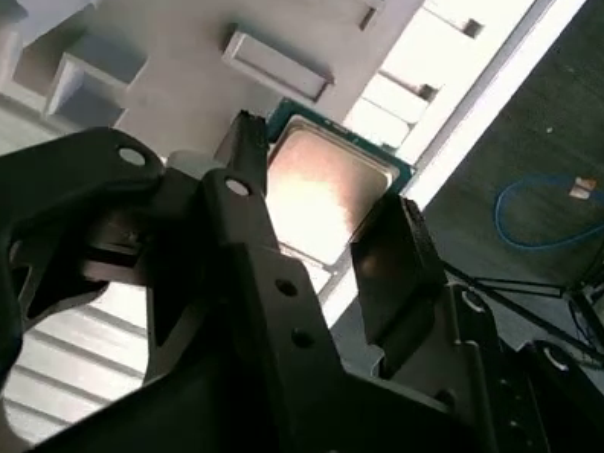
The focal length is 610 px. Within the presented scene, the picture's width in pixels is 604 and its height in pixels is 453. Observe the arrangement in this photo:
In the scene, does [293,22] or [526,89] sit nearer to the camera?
[293,22]

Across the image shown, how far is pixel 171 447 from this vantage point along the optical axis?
65mm

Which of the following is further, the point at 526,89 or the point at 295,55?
the point at 526,89

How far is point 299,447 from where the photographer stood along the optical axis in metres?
0.064

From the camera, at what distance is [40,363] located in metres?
0.436

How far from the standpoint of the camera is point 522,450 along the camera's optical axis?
0.082m

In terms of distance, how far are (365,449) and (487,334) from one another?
0.168 ft

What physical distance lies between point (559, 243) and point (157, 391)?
1475mm

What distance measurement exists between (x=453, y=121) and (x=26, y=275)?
0.292m

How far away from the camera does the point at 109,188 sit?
9.7cm

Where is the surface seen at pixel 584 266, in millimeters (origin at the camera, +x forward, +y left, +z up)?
(1448, -669, -94)

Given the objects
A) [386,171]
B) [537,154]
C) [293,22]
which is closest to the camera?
[386,171]

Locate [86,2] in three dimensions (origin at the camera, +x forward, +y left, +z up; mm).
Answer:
(284, 103, 107)

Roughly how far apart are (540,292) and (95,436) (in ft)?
4.569

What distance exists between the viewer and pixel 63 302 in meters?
0.103

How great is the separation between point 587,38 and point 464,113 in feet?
3.223

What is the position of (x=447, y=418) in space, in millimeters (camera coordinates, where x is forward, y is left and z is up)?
(89, -21, -28)

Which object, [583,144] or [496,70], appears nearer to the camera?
[496,70]

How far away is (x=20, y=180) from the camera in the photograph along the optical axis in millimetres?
88

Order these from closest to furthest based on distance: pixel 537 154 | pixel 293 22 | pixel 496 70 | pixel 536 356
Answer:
pixel 536 356, pixel 293 22, pixel 496 70, pixel 537 154

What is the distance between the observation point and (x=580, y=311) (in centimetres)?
129.0

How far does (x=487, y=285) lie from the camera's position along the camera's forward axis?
4.287ft

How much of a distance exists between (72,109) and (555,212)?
1.272 meters
